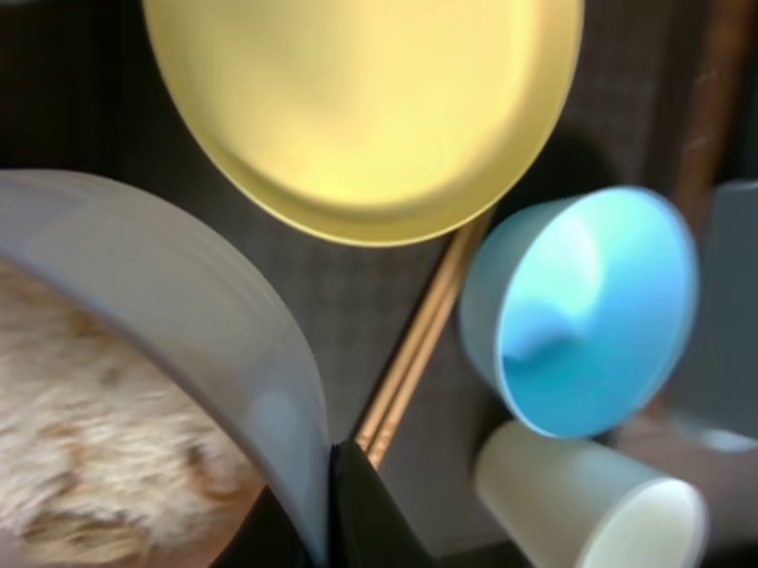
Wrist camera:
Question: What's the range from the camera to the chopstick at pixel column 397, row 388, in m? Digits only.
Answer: 0.26

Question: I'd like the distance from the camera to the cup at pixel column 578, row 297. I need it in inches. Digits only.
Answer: 11

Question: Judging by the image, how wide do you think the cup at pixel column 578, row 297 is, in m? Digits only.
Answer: 0.12

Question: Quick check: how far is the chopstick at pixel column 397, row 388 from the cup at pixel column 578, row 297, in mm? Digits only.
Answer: 120

